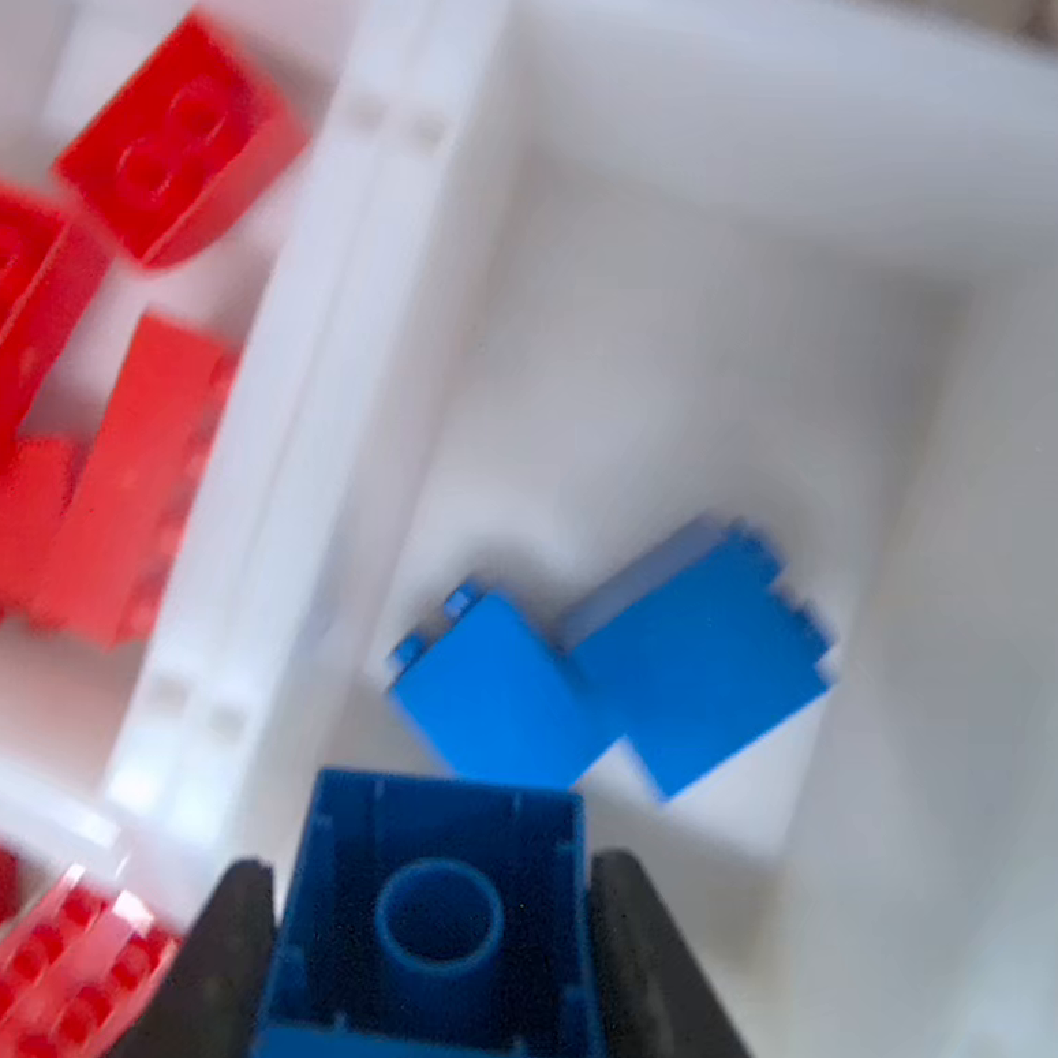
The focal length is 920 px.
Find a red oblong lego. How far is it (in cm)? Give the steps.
Position in the image: (193, 139)
Edges: (104, 231), (257, 70)
Span in pixels = sqrt((257 - 104)^2 + (231 - 70)^2) = 222 px
Real span ≈ 4.9 cm
Depth = focal length * real span / span in pixels = 920 * 4.9 / 222 = 20.3 cm
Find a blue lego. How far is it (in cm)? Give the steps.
Position in the image: (694, 651)
Edges: (599, 716), (778, 594)
Span in pixels = sqrt((778 - 599)^2 + (716 - 594)^2) = 217 px
Real span ≈ 4.0 cm
Depth = focal length * real span / span in pixels = 920 * 4.0 / 217 = 17.0 cm
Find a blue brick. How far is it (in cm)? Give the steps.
Position in the image: (493, 702)
Edges: (434, 636), (570, 783)
Span in pixels = sqrt((570 - 434)^2 + (783 - 636)^2) = 200 px
Real span ≈ 3.9 cm
Depth = focal length * real span / span in pixels = 920 * 3.9 / 200 = 17.9 cm
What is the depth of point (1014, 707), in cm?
13.0
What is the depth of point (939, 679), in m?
0.153
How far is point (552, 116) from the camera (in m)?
0.188
